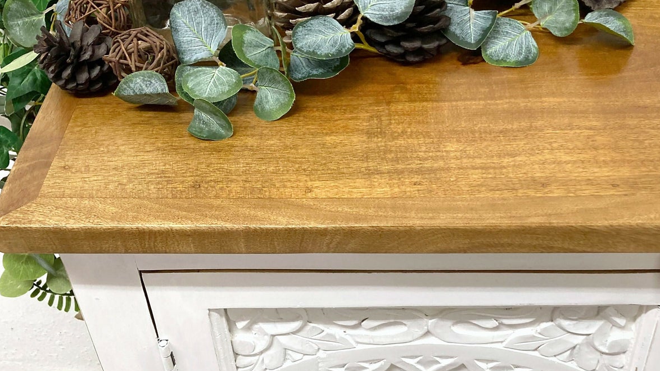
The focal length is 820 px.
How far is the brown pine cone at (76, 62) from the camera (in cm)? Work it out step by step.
Edge pixels: (33, 50), (109, 50)
Actual span ≈ 5.6 cm
Span in the image = 109 - 33 = 76 px
Distance from the camera = focal length × actual span / span in the image = 820 × 5.6 / 76 = 60.4 cm
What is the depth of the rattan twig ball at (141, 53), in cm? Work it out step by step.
Edge pixels: (104, 58), (177, 58)
Actual span ≈ 5.3 cm
Span in the image = 177 - 104 = 73 px
Distance from the camera = focal length × actual span / span in the image = 820 × 5.3 / 73 = 59.5 cm
